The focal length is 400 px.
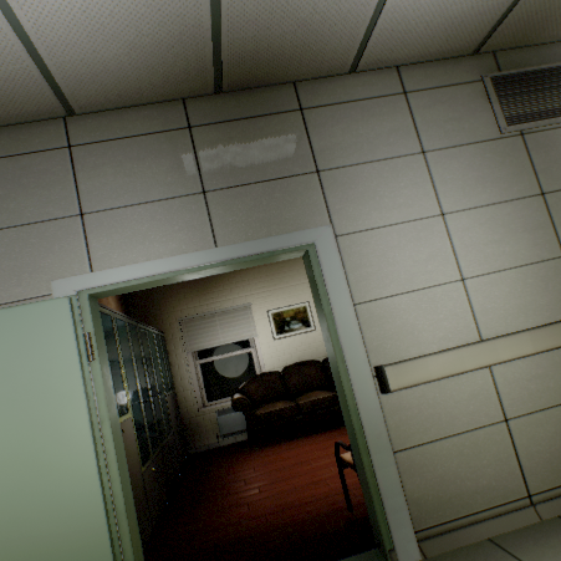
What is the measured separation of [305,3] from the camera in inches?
91.2

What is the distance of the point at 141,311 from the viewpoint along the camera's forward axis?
7.34 metres

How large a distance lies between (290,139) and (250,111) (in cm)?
35

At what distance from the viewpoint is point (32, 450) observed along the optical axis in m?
2.15

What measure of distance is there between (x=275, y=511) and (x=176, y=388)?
4.00 meters

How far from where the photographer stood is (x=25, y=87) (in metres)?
2.35

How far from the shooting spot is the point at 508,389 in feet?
8.96

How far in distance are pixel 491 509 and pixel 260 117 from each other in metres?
3.05

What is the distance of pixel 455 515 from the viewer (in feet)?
8.25

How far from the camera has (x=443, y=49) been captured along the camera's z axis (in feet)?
10.00

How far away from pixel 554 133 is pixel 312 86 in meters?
1.90

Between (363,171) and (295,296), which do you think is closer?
(363,171)

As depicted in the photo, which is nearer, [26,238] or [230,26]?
[230,26]

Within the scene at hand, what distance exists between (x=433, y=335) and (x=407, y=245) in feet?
2.11

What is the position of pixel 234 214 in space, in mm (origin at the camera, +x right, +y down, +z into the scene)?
(-320, -444, 2725)

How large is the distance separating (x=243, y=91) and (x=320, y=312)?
5.53ft

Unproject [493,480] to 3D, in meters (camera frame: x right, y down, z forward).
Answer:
(1.37, 1.31, 2.59)

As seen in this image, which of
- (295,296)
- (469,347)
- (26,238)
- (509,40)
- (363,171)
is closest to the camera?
(26,238)

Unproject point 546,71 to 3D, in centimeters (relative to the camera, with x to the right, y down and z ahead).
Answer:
(207, -162, 327)

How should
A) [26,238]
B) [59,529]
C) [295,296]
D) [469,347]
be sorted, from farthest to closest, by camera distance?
[295,296]
[469,347]
[26,238]
[59,529]

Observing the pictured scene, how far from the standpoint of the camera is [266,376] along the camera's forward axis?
6982 millimetres

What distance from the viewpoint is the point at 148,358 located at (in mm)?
5201
